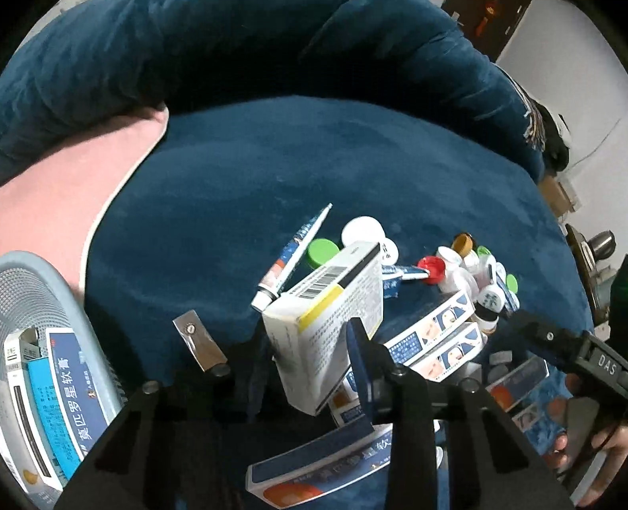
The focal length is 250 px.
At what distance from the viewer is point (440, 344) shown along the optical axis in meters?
0.155

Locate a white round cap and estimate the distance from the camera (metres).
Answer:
(362, 232), 0.218 metres

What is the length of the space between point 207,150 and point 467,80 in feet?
1.761

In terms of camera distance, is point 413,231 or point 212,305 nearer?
point 212,305

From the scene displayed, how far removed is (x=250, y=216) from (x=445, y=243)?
0.767 ft

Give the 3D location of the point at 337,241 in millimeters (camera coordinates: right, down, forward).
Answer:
(23, -14, 239)

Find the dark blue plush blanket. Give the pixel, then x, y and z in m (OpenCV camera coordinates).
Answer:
(243,189), at (-0.077, -0.072, 0.253)

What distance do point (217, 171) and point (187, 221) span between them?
3.16 inches

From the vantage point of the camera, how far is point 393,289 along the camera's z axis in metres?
0.204

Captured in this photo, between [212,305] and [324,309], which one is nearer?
[324,309]

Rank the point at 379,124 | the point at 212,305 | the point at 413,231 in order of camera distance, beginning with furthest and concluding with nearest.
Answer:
the point at 379,124
the point at 413,231
the point at 212,305

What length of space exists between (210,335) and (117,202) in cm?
18.8

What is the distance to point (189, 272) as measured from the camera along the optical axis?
189 millimetres

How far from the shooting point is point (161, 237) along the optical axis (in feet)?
0.648

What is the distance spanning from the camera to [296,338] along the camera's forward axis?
0.095 metres

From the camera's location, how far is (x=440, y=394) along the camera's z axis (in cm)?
6.6

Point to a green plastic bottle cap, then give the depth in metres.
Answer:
(323, 252), 0.212 metres

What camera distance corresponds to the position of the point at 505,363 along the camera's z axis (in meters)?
0.195

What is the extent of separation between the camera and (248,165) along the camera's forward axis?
0.275 meters

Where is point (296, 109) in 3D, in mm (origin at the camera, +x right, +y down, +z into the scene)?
(-30, -251, 366)

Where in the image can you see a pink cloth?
(64, 185)
